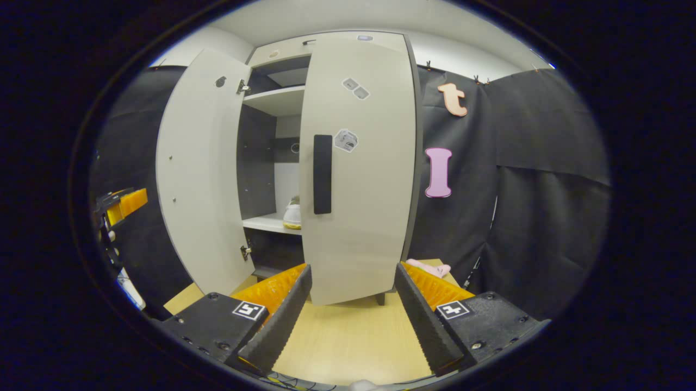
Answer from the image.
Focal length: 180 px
Between the spot at (408, 216) and the spot at (383, 133), the one that comes first in depth is the spot at (383, 133).
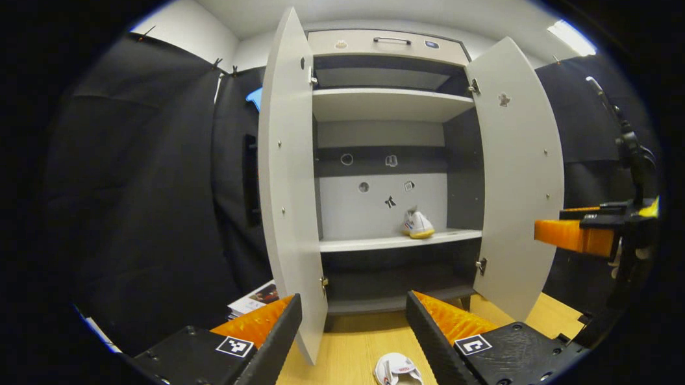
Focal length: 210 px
Between the spot at (447, 149) and the spot at (247, 256), the one that comes first in depth is the spot at (447, 149).
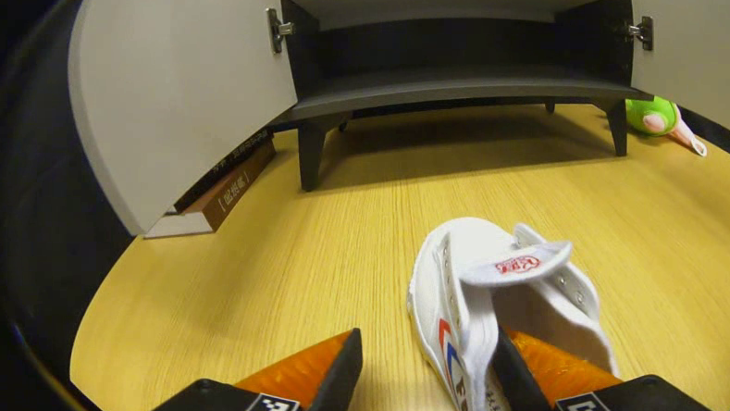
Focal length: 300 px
Between the spot at (518, 390) and the spot at (331, 358), the one that comes first in depth is the spot at (518, 390).
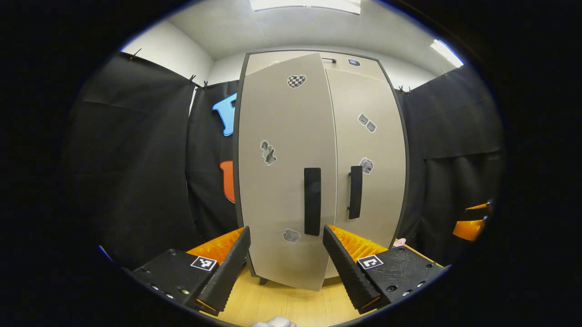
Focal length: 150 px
Between the spot at (206, 253) and the spot at (179, 162), the one that comes first in depth is the spot at (206, 253).
